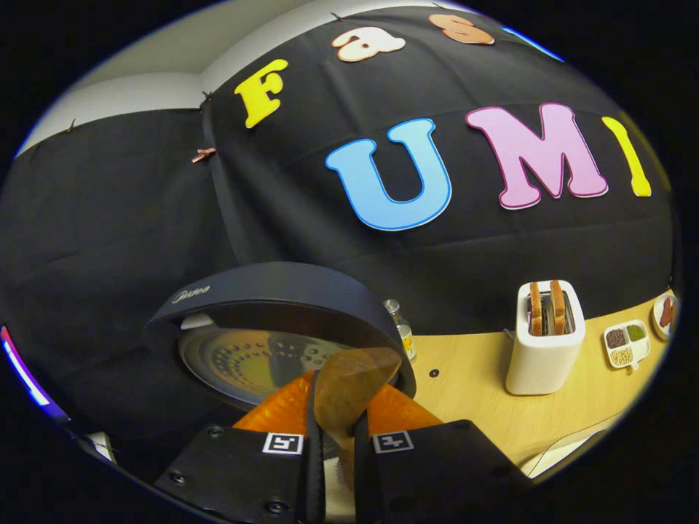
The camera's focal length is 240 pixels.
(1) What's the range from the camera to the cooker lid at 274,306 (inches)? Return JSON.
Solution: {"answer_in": 4}
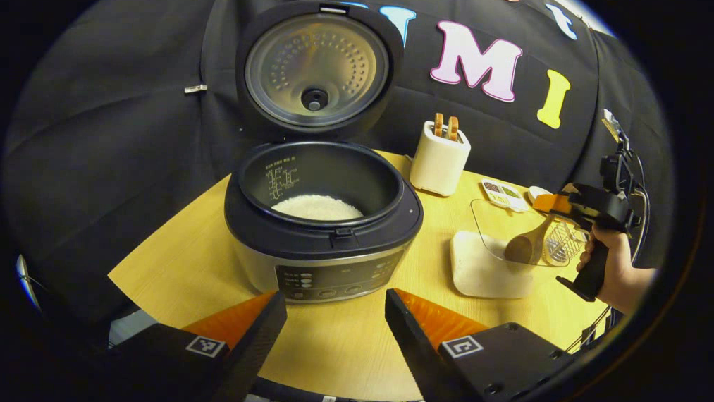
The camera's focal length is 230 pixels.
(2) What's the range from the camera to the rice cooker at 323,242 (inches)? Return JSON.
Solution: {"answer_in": 8}
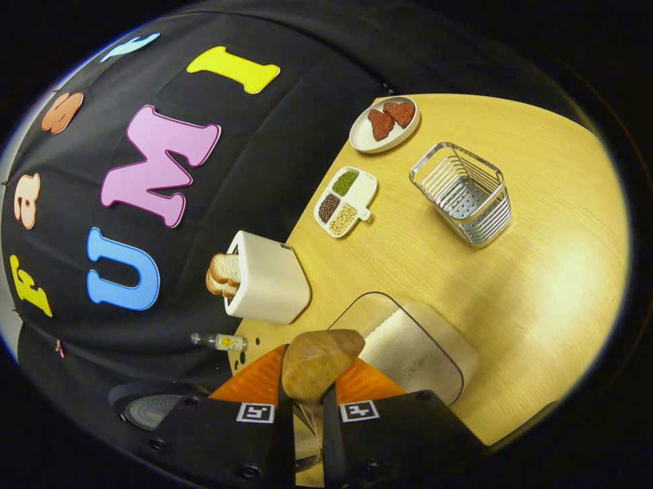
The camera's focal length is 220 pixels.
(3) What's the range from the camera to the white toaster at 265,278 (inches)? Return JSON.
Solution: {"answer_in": 15}
